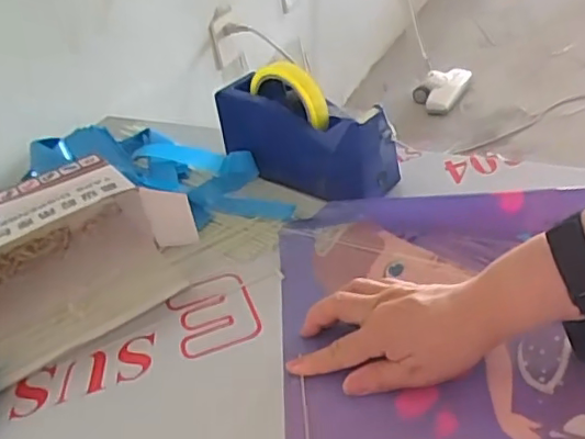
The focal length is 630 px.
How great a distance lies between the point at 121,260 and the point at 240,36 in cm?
67.8

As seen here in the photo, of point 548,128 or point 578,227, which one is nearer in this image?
point 578,227

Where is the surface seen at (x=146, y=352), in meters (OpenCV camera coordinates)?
(-0.120, 0.110, 0.535)

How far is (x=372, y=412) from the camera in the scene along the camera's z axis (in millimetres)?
451

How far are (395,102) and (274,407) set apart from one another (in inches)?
54.27

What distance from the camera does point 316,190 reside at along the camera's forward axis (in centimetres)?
67.2

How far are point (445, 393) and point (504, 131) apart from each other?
1.203 meters

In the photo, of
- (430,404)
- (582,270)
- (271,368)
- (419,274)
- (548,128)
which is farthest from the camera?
(548,128)

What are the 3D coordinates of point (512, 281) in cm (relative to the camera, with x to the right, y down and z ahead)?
(14.7, 4.2, 41.4)

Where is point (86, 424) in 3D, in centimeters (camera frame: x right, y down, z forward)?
(-15.2, 15.2, 48.4)

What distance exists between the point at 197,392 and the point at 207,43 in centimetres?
84.7

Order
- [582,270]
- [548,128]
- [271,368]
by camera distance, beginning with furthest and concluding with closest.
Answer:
[548,128], [271,368], [582,270]

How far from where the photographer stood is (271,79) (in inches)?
25.89

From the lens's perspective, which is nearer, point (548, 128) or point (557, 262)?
point (557, 262)

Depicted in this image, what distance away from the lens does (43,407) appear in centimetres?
50.4

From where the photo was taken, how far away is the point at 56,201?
0.591 m

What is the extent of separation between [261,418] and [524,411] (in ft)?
0.607

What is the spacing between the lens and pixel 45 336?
567 millimetres

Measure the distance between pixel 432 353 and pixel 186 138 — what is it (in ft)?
1.697

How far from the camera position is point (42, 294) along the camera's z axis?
1.979ft

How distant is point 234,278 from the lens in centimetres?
58.8

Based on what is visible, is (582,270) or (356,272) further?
(356,272)

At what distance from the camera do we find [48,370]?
1.745 feet
